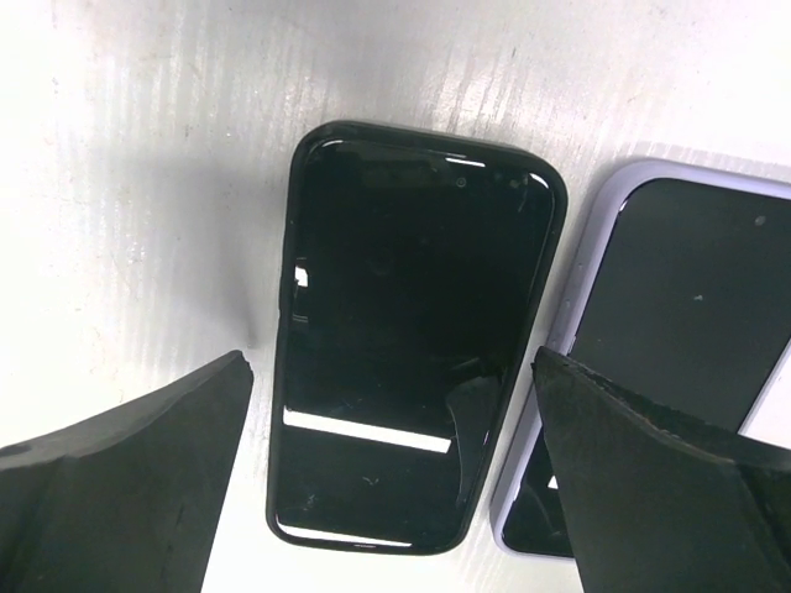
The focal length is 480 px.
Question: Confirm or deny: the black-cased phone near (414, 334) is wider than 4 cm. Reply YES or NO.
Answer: YES

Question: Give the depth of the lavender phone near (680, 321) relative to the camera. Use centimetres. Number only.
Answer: 14.7

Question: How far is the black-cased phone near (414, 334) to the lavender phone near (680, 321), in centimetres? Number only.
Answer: 8.2

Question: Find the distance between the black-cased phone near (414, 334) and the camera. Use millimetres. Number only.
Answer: 150

